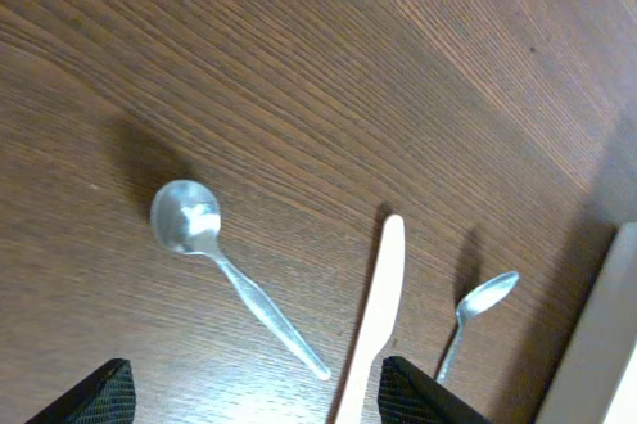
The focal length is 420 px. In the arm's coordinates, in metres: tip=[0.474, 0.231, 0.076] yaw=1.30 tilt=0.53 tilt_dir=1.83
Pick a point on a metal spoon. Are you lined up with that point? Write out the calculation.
Metal spoon: pixel (185, 213)
Spot straight below the gripper: (162, 277)
Offset right in the image ≈ 0.006 m
Offset up in the image ≈ 0.028 m
Image right, in the arm's axes = (cos(yaw), sin(yaw)) = (cos(1.30), sin(1.30)) = (0.267, 0.964)
Image up, in the arm's axes = (-sin(yaw), cos(yaw)) = (-0.964, 0.267)
Move = offset right * image right + offset up * image up = 0.006 * (0.267, 0.964) + 0.028 * (-0.964, 0.267) = (-0.025, 0.013) m
Target = tip + move = (0.474, 0.231) + (-0.025, 0.013) = (0.449, 0.244) m
Distance to move = sqrt((-0.025)^2 + 0.013^2) = 0.028 m
Lined up (within 0.02 m)? 0.028 >= 0.02, so no
